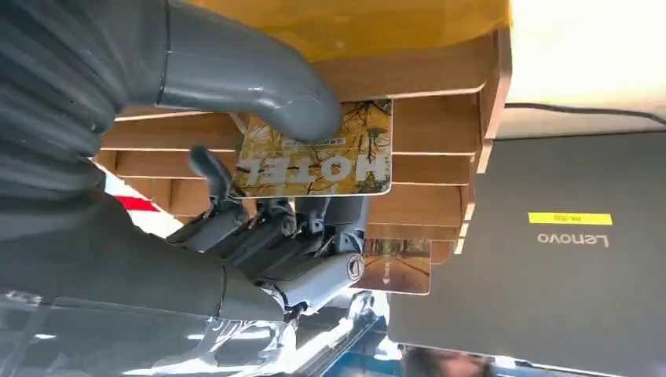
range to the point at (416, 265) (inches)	8.8
